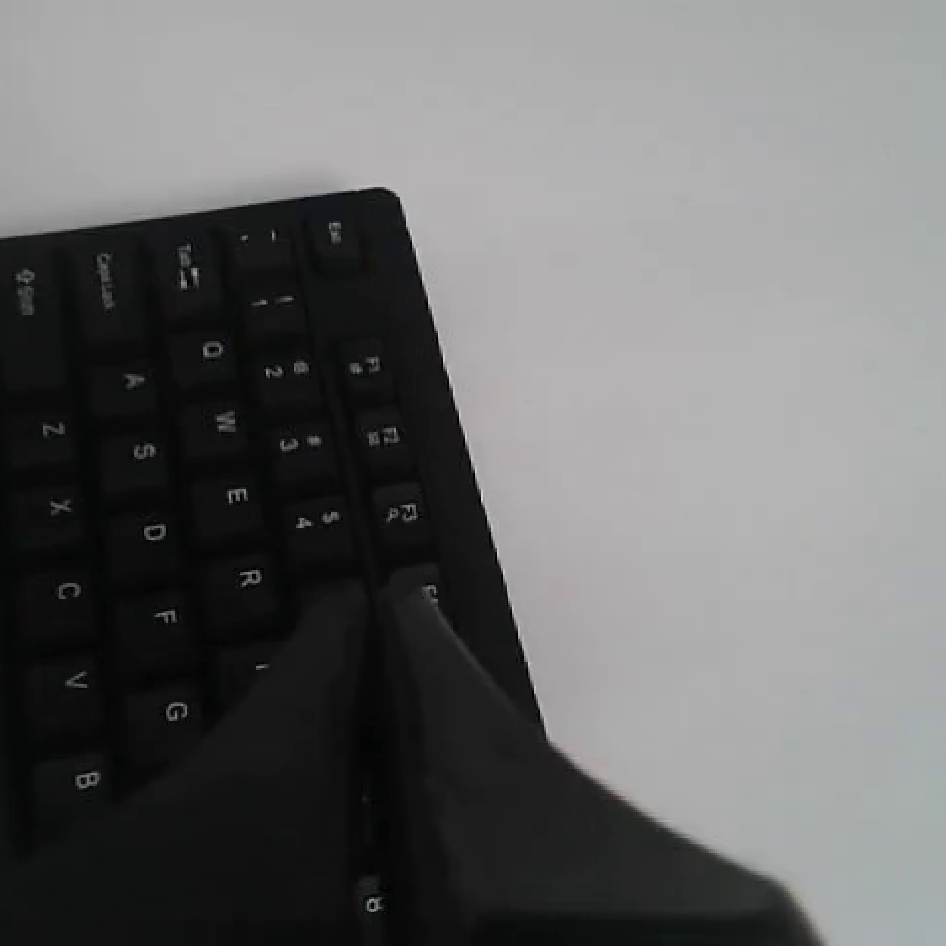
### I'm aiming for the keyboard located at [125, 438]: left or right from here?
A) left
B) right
A) left

